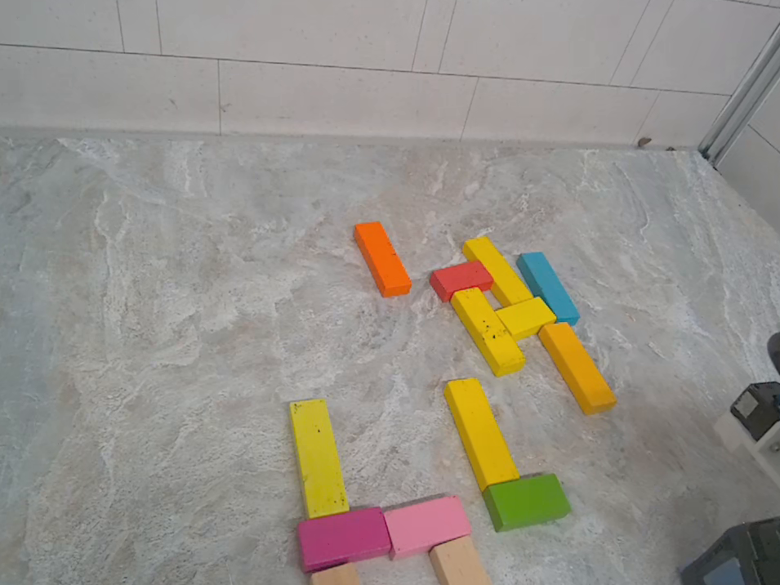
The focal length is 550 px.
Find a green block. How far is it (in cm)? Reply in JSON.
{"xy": [528, 502], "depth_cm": 41.0}
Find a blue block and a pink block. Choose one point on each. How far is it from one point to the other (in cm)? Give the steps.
Blue block: pixel (539, 277), depth ≈ 57.0 cm
Pink block: pixel (430, 522), depth ≈ 38.4 cm
Offset in the image plane ≈ 21.5 cm
Depth offset = 57.0 − 38.4 = 18.6 cm
Straight-line distance = √(offset in the image plane² + depth offset²) = √(21.5² + 18.6²) = 28.4 cm
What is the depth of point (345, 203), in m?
0.596
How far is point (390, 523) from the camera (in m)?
0.378
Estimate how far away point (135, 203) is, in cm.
52.6
